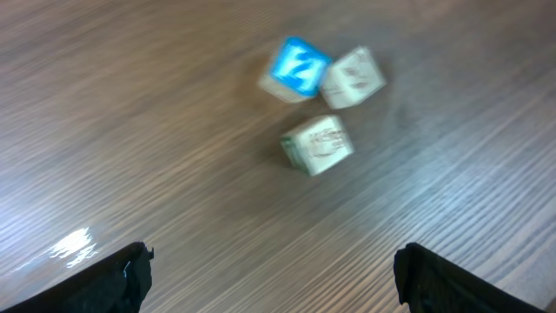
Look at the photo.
What lateral offset do the fingertips have to make up to be aligned with the blue-faced cube near 298,67? In cm, please. Digits only. Positive means right.
+1.3
Is the pale cube near 353,78 higher or lower than the gripper's aim point in the wrist camera, and by what distance? In cm, please. Digits only. Positive means up.
+3.7
Give the horizontal offset in the image from the fingertips to the pale cube near 353,78. In cm, please. Digits only. Use signs: + is right.
+5.0
How far forward is the pale cube near 353,78, measured from the fingertips along where the gripper points? In cm, please. Digits only.
11.8
on the wrist cam picture how far up or down is the blue-faced cube near 298,67 from where the fingers aim
In cm, please. Digits only. Count up as positive.
+4.5
How far ahead of the fingertips, in the direction they point, is the blue-faced cube near 298,67? In cm, please. Digits only.
11.0
